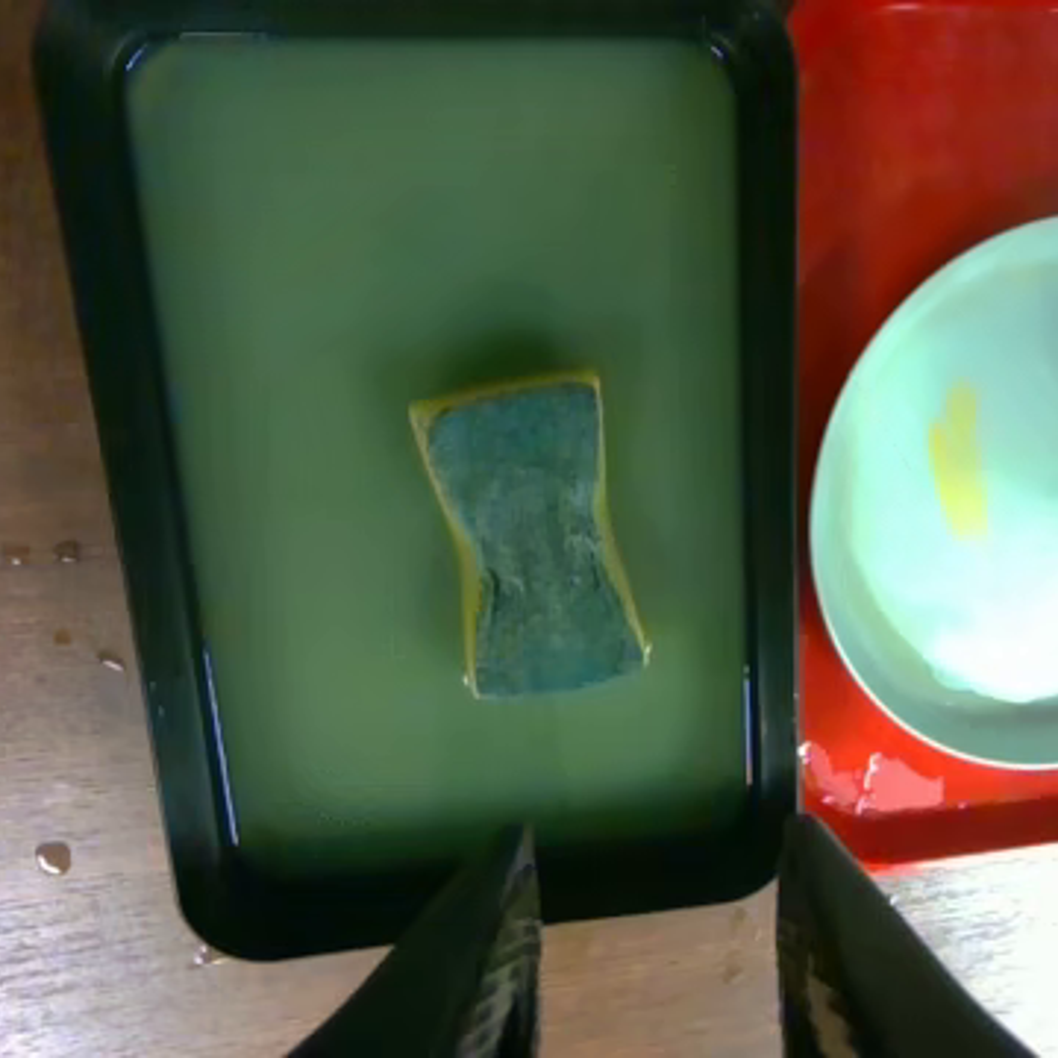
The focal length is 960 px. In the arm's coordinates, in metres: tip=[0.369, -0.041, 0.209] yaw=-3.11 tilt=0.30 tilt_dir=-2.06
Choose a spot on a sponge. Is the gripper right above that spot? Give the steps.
Sponge: at (509, 439)
Where the gripper would land: (568, 519)
Error right in the picture ≈ -0.016 m
Error up in the picture ≈ 0.024 m
Picture right, in the arm's axes = (cos(yaw), sin(yaw)) = (cos(-3.11), sin(-3.11)) = (-1.000, -0.032)
Picture up, in the arm's axes = (-sin(yaw), cos(yaw)) = (0.032, -1.000)
Move = error right × picture right + error up × picture up = -0.016 × (-1.000, -0.032) + 0.024 × (0.032, -1.000) = (0.017, -0.023) m
Target = tip + move = (0.369, -0.041) + (0.017, -0.023) = (0.386, -0.064) m
Length of the move = √(0.017² + (-0.023)²) = 0.029 m
Lined up (within 0.02 m)? 0.029 ≥ 0.02, so no
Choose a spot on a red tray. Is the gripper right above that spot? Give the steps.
Red tray: at (1000, 113)
Where the gripper would land: (568, 519)
Error right in the picture ≈ 0.139 m
Error up in the picture ≈ 0.124 m
Picture right, in the arm's axes = (cos(yaw), sin(yaw)) = (cos(-3.11), sin(-3.11)) = (-1.000, -0.032)
Picture up, in the arm's axes = (-sin(yaw), cos(yaw)) = (0.032, -1.000)
Move = error right × picture right + error up × picture up = 0.139 × (-1.000, -0.032) + 0.124 × (0.032, -1.000) = (-0.135, -0.128) m
Target = tip + move = (0.369, -0.041) + (-0.135, -0.128) = (0.234, -0.169) m
Length of the move = √((-0.135)² + (-0.128)²) = 0.186 m
Lined up (within 0.02 m)? 0.186 ≥ 0.02, so no
